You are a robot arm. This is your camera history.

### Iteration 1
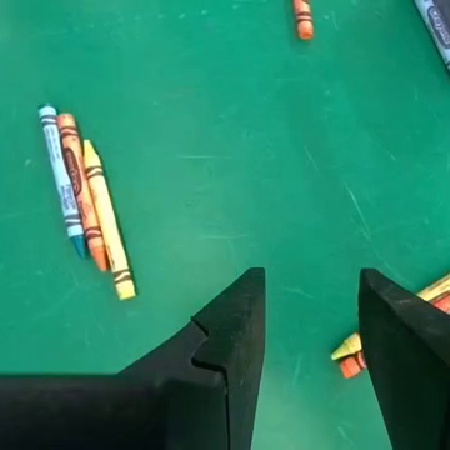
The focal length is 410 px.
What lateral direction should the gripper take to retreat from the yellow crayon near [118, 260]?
Right.

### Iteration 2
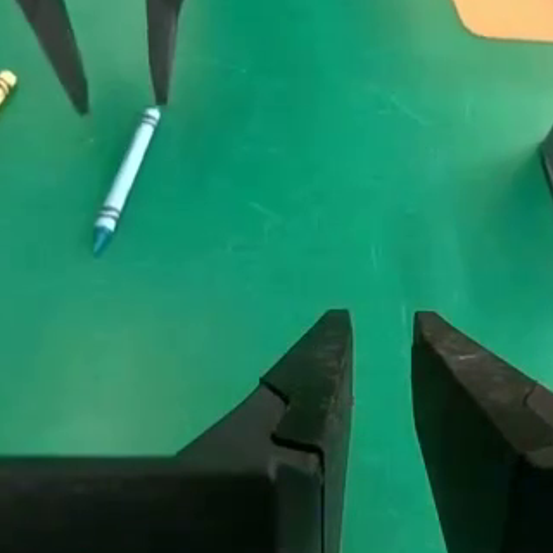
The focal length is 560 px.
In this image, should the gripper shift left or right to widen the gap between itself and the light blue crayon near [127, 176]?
Right.
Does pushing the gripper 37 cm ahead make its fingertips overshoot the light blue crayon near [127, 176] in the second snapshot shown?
Yes.
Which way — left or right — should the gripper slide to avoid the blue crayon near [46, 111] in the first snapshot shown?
Right.
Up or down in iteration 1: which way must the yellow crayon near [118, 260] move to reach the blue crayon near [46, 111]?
Up.
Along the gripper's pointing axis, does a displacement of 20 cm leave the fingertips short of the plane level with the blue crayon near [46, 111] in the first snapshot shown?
No.
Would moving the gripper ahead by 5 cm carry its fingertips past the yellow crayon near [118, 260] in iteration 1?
No.
